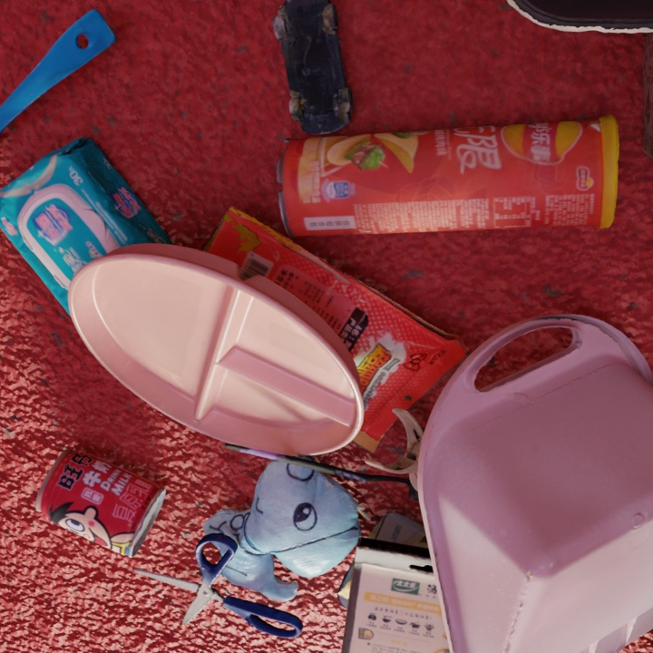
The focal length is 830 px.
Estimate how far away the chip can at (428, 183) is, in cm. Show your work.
Edges: (277, 181), (618, 168)
True size across the view: about 22.8 cm
Size in pixels = sqrt((618 - 277)^2 + (181 - 168)^2) = 341 px
Depth = focal length * true size / size in pixels = 830 * 22.8 / 341 = 55.5 cm
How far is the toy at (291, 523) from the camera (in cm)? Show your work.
Edges: (230, 583), (339, 483)
True size across the view: about 12.6 cm
Size in pixels = sqrt((339 - 230)^2 + (583 - 483)^2) = 148 px
Depth = focal length * true size / size in pixels = 830 * 12.6 / 148 = 70.7 cm
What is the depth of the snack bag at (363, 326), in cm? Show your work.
Edges: (228, 209), (421, 397)
True size across the view: about 20.4 cm
Size in pixels = sqrt((421 - 228)^2 + (397 - 209)^2) = 269 px
Depth = focal length * true size / size in pixels = 830 * 20.4 / 269 = 62.9 cm
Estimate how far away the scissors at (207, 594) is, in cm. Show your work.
Edges: (207, 534), (294, 638)
True size across the view: about 12.1 cm
Size in pixels = sqrt((294 - 207)^2 + (638 - 534)^2) = 136 px
Depth = focal length * true size / size in pixels = 830 * 12.1 / 136 = 73.8 cm
